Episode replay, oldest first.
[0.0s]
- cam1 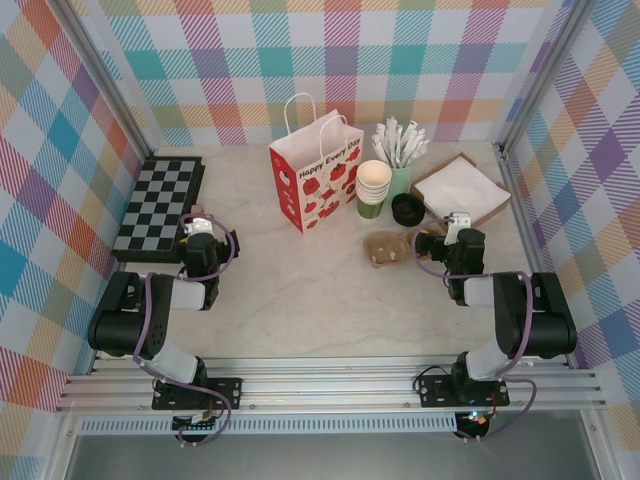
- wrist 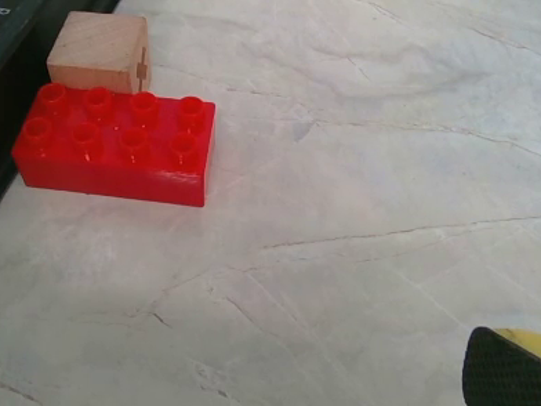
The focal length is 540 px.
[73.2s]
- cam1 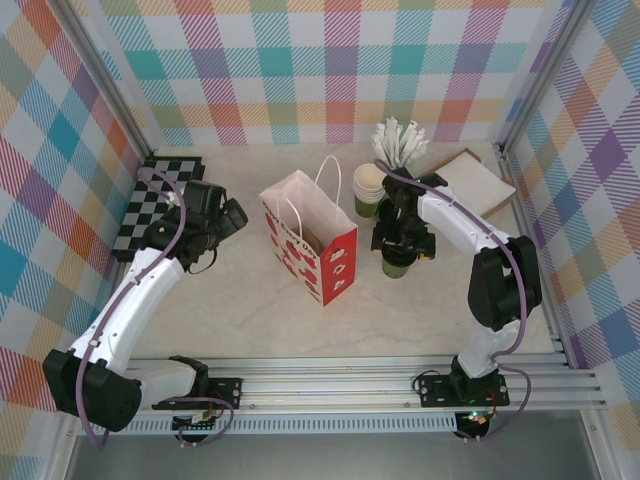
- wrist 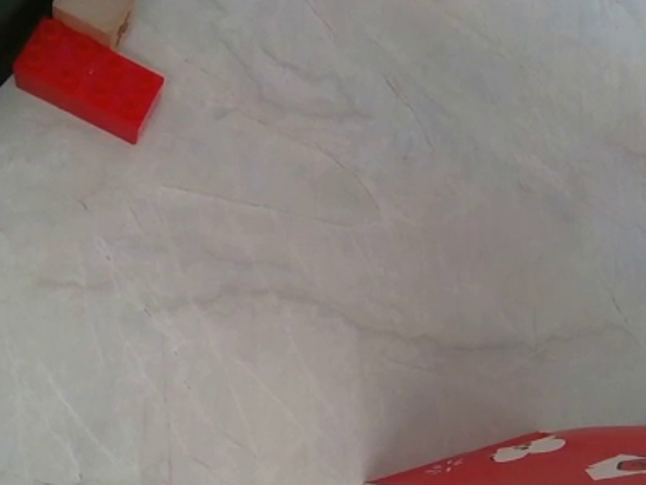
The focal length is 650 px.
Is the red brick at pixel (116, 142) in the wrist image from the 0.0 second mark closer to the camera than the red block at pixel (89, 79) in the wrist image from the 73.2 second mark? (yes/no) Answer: Yes
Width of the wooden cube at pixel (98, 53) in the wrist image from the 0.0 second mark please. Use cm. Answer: 3.6
